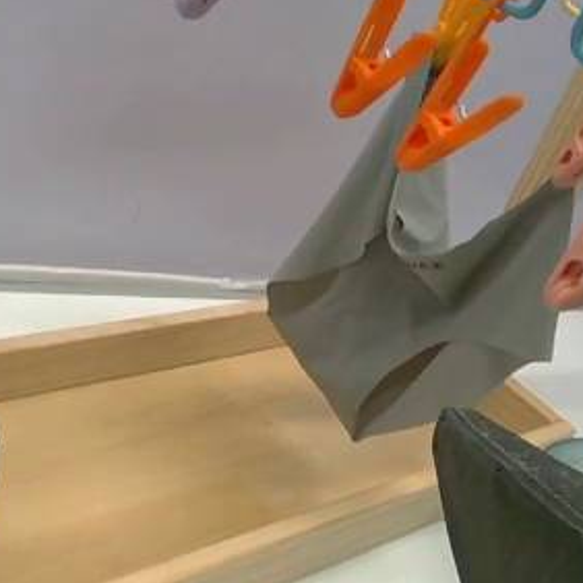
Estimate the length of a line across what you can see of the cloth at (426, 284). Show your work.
Physical span ≈ 16.6 cm
Edge pixels: (331, 201), (520, 365)
Span in pixels = sqrt((520 - 331)^2 + (365 - 201)^2) = 250 px
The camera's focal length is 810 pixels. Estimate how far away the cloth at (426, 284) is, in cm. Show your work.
Depth = focal length * physical span / span in pixels = 810 * 16.6 / 250 = 53.8 cm
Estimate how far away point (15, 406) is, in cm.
59.9
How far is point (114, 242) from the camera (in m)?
0.795
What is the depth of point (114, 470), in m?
0.571
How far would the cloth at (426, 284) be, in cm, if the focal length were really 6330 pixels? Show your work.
Depth = focal length * physical span / span in pixels = 6330 * 16.6 / 250 = 420.3 cm
